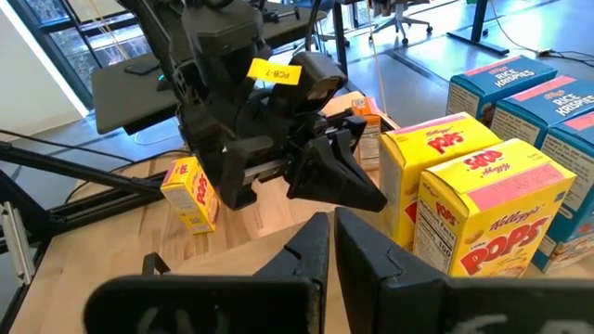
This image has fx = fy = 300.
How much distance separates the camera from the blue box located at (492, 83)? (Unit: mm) Its depth is about 254 mm.
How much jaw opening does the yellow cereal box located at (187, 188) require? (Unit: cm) It's about 7.7 cm across.
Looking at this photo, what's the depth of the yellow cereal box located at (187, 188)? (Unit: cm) The depth is 47.5 cm.
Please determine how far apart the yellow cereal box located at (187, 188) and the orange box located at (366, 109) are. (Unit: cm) It comes to 33.1 cm.
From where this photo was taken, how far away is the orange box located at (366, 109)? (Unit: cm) The camera is 53.7 cm from the orange box located at (366, 109).
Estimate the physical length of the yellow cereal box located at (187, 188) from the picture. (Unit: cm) close to 13.8 cm
